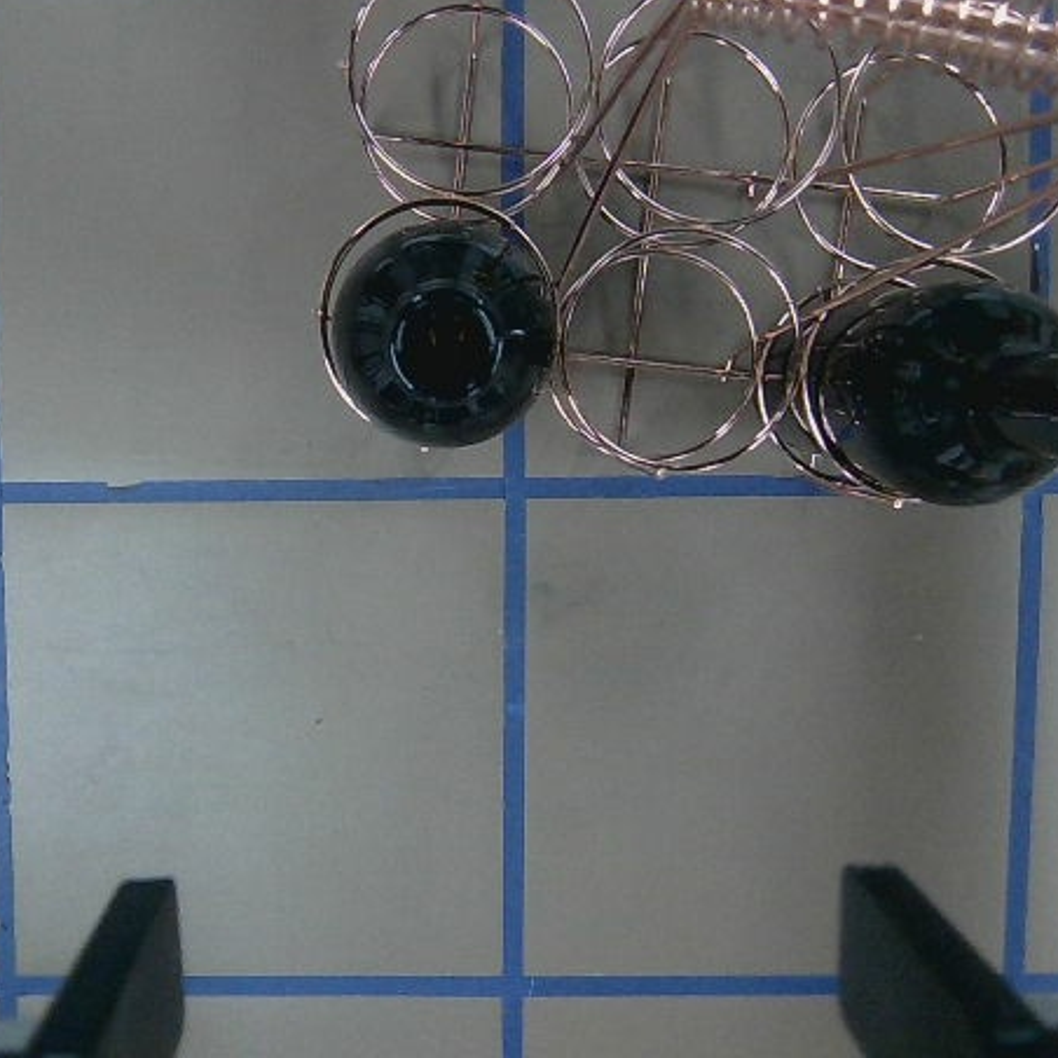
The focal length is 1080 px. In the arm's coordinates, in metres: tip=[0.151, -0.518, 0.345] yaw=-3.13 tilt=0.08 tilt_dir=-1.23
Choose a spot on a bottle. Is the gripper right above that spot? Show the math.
Bottle: at (445, 314)
Where the gripper would land: (471, 609)
Error right in the picture ≈ -0.008 m
Error up in the picture ≈ 0.098 m
Picture right, in the arm's axes = (cos(yaw), sin(yaw)) = (cos(-3.13), sin(-3.13)) = (-1.000, -0.012)
Picture up, in the arm's axes = (-sin(yaw), cos(yaw)) = (0.012, -1.000)
Move = error right · picture right + error up · picture up = -0.008 · (-1.000, -0.012) + 0.098 · (0.012, -1.000) = (0.009, -0.098) m
New position = tip + move = (0.151, -0.518) + (0.009, -0.098) = (0.160, -0.616) m
Distance to move = √(0.009² + (-0.098)²) = 0.098 m
Lined up (within 0.02 m)? 0.098 ≥ 0.02, so no
